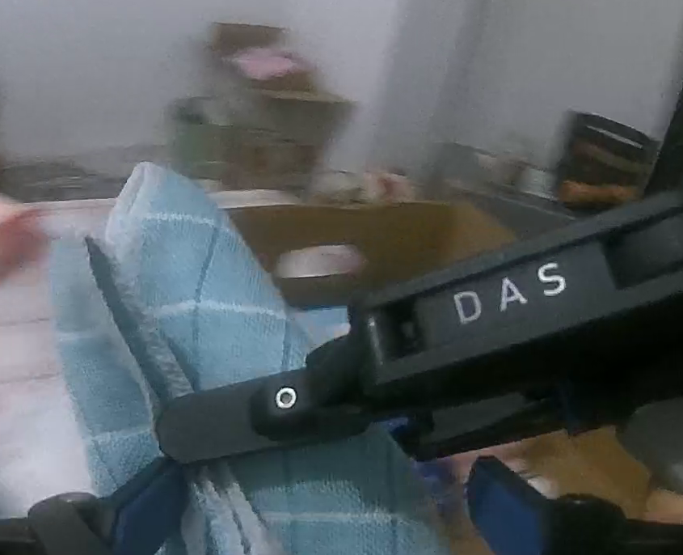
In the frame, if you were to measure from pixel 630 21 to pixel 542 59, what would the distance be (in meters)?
0.292

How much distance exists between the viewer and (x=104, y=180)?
5.911 ft

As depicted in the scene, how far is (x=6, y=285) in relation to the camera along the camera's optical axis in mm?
494

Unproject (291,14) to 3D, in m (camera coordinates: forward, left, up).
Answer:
(2.013, 0.174, 0.942)

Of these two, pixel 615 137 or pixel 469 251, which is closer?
pixel 469 251

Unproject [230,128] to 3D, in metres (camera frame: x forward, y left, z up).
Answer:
(1.805, 0.339, 0.464)

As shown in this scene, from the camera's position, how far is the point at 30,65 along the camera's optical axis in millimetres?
1680

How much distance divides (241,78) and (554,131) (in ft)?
3.107

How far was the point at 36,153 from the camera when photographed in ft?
6.070

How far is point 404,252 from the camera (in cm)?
57.6

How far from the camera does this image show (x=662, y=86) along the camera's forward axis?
1.311m

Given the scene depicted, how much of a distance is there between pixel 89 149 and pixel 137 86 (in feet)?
0.905

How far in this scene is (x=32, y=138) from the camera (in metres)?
1.817

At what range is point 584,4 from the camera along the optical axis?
1434mm

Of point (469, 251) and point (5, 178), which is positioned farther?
point (5, 178)

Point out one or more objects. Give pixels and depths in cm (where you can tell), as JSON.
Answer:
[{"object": "open cardboard box", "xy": [401, 227], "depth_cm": 56.2}, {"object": "blue towel", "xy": [191, 324]}]

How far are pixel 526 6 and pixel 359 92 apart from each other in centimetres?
57.5
